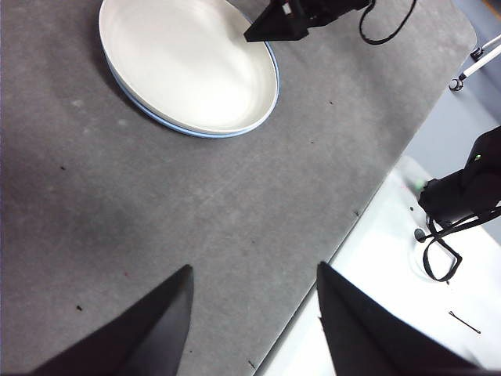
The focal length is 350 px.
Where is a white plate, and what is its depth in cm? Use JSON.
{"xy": [180, 55], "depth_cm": 41.1}
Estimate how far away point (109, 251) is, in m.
0.310
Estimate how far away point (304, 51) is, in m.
0.515
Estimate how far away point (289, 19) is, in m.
0.398
